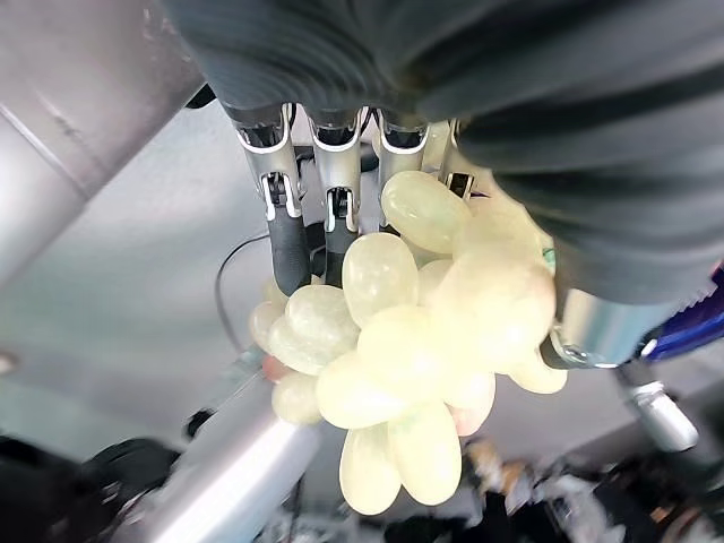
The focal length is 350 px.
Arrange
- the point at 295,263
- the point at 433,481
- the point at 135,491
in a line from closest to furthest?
the point at 433,481
the point at 295,263
the point at 135,491

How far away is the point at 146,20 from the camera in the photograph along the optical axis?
0.486ft

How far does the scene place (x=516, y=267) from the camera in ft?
0.285

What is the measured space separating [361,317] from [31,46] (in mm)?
163

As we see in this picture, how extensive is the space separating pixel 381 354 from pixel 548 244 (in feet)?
0.171

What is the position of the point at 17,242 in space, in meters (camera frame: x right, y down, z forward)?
(-0.146, -0.021, 0.147)

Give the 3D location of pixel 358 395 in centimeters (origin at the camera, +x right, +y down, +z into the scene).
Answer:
(-0.3, 3.0, 10.2)

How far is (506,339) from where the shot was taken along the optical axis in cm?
8.8

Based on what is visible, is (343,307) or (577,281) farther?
(343,307)

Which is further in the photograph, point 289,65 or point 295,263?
point 295,263

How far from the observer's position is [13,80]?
0.130 m

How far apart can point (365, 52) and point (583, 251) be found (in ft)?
0.177

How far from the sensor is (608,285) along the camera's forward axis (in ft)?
0.232

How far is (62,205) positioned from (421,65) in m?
0.173

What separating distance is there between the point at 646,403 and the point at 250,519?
0.480 meters

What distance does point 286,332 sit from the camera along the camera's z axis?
13.6 centimetres

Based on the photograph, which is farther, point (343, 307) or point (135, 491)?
point (135, 491)

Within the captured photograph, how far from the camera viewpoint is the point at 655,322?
0.078 m

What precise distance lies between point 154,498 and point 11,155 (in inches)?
9.91

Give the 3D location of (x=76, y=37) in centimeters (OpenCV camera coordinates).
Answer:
(-11.5, -10.1, 13.8)

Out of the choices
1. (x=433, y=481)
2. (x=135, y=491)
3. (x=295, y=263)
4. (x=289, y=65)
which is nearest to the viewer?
(x=289, y=65)

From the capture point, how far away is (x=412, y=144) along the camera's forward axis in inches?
4.57

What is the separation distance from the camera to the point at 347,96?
0.075 m
